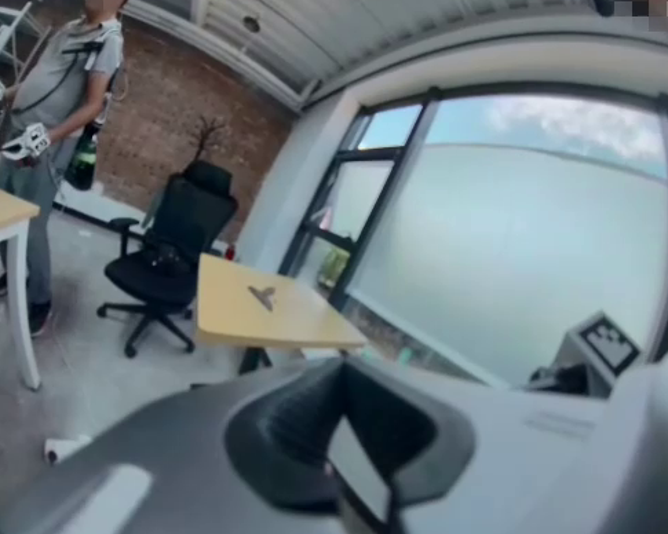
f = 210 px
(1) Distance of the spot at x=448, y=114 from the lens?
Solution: roughly 130.9 centimeters
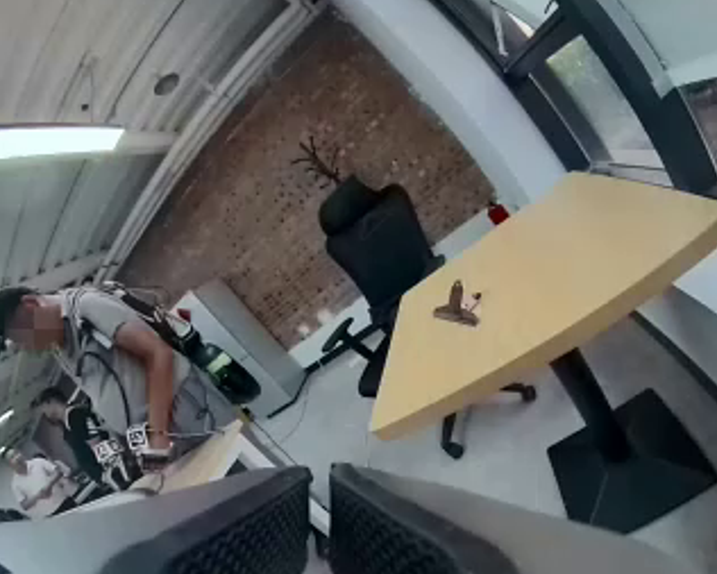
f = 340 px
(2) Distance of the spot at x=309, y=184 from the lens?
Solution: roughly 316.3 centimeters
